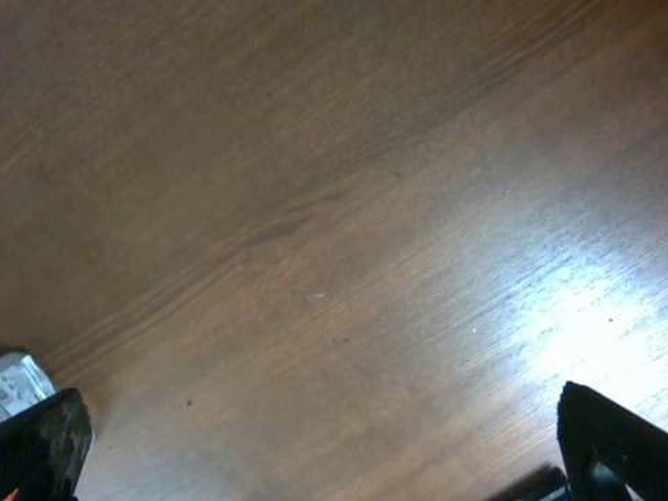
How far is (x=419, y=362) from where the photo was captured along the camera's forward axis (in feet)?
1.315

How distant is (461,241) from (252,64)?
0.730 feet

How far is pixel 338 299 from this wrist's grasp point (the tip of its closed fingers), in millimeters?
293

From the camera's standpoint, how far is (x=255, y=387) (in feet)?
1.305

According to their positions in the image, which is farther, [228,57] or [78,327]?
[78,327]

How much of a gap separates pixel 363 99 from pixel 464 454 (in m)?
0.326

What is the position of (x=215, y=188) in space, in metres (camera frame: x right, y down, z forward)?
(-0.098, -0.051, 0.367)

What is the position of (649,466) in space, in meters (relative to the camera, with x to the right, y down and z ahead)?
(0.046, 0.031, 0.068)

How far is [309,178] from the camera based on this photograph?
37.0 centimetres

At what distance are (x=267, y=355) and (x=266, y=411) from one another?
5.3cm

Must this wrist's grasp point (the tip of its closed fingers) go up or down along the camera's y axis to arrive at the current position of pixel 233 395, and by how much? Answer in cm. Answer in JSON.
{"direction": "down", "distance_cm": 9.5}

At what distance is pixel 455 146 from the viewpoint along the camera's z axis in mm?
371

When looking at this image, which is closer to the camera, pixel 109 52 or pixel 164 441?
pixel 109 52

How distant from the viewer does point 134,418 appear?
0.398 m

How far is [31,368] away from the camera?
369mm

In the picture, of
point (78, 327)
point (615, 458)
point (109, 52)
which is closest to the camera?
point (615, 458)

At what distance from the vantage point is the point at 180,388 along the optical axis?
0.395 m

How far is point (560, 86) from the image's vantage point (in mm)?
367

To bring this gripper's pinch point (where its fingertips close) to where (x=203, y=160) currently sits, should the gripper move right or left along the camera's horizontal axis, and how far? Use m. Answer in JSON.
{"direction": "left", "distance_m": 0.100}

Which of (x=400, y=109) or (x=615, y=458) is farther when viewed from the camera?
(x=400, y=109)

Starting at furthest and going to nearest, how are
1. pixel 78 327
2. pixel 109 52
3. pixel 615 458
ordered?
pixel 78 327
pixel 109 52
pixel 615 458

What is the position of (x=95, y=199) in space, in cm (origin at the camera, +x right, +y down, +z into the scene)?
(-19.9, -4.2, 36.4)

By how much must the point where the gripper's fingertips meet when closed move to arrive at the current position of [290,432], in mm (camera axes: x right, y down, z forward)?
(-34, 130, 312)

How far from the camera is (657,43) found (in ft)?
1.199

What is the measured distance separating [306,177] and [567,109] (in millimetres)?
215

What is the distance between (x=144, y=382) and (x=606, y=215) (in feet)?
1.381

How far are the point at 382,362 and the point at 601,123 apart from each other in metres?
0.266
